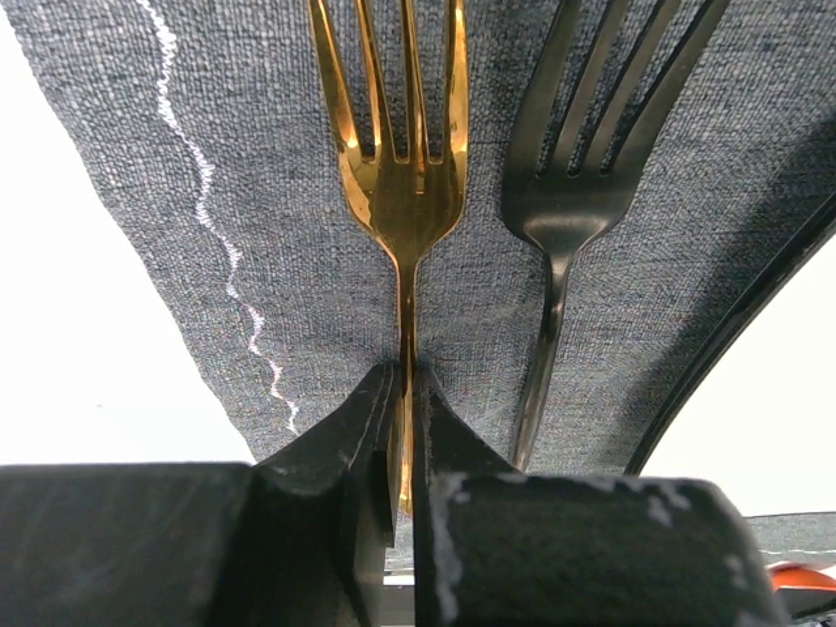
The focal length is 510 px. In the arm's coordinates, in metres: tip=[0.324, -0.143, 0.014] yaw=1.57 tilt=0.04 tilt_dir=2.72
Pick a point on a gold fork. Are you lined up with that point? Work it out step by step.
Gold fork: at (405, 199)
Going straight down, the gripper lands at: (407, 373)
Offset right in the image ~ 0.001 m
Offset up in the image ~ 0.064 m
Image right, in the arm's axes = (cos(yaw), sin(yaw)) = (cos(1.57), sin(1.57)) = (0.001, 1.000)
Image up, in the arm's axes = (-sin(yaw), cos(yaw)) = (-1.000, 0.001)
Move = offset right * image right + offset up * image up = 0.001 * (0.001, 1.000) + 0.064 * (-1.000, 0.001) = (-0.064, 0.001) m
New position = tip + move = (0.324, -0.143) + (-0.064, 0.001) = (0.260, -0.142) m
Length of the move = sqrt((-0.064)**2 + 0.001**2) = 0.064 m
Lined up (within 0.02 m)? 0.064 >= 0.02, so no
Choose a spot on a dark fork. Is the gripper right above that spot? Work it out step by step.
Dark fork: at (558, 208)
Going straight down, the gripper lands at: (407, 373)
Offset right in the image ~ 0.032 m
Offset up in the image ~ 0.061 m
Image right, in the arm's axes = (cos(yaw), sin(yaw)) = (cos(1.57), sin(1.57)) = (0.001, 1.000)
Image up, in the arm's axes = (-sin(yaw), cos(yaw)) = (-1.000, 0.001)
Move = offset right * image right + offset up * image up = 0.032 * (0.001, 1.000) + 0.061 * (-1.000, 0.001) = (-0.061, 0.032) m
New position = tip + move = (0.324, -0.143) + (-0.061, 0.032) = (0.263, -0.111) m
Length of the move = sqrt((-0.061)**2 + 0.032**2) = 0.069 m
Lined up (within 0.02 m)? 0.069 >= 0.02, so no
